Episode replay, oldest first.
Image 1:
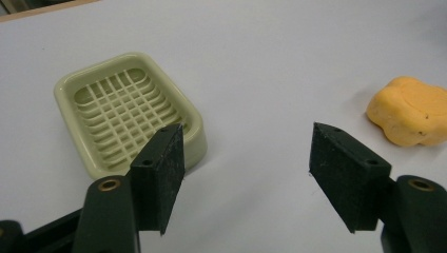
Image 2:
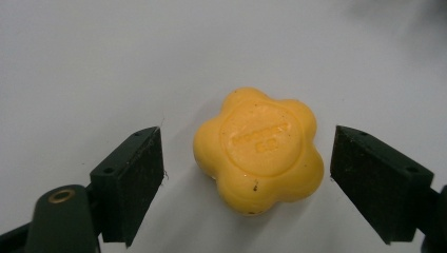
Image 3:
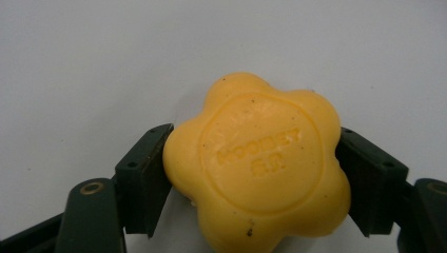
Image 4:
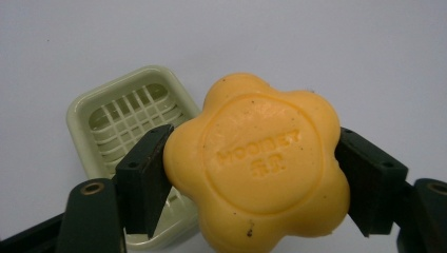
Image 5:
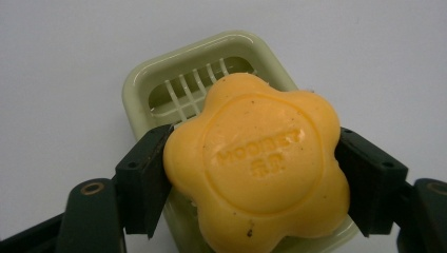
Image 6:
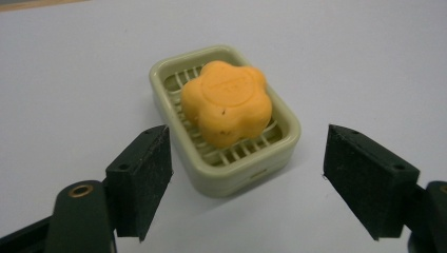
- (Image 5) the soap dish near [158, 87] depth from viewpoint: 0.13 meters
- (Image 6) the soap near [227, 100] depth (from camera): 0.15 meters
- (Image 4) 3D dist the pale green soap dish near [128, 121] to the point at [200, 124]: 0.13 meters
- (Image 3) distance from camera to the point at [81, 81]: 0.12 meters
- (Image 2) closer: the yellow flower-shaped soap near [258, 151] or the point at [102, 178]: the point at [102, 178]
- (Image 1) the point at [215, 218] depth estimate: 0.16 meters
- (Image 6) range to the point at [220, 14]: 0.31 meters
